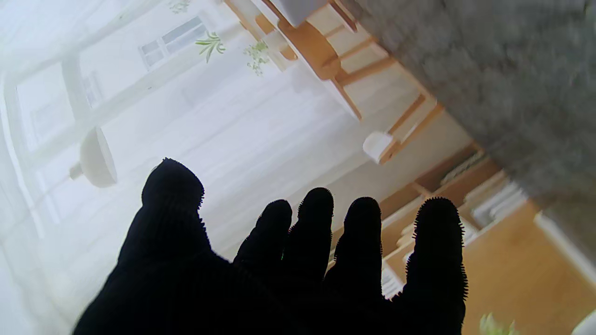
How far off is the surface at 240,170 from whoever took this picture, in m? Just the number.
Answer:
0.43
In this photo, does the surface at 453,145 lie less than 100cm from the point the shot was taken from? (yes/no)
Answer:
yes
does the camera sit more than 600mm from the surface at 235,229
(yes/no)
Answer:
no
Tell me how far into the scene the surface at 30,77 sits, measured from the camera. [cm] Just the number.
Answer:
58
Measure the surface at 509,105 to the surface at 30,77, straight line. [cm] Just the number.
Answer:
91
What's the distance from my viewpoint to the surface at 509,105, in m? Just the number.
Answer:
0.26
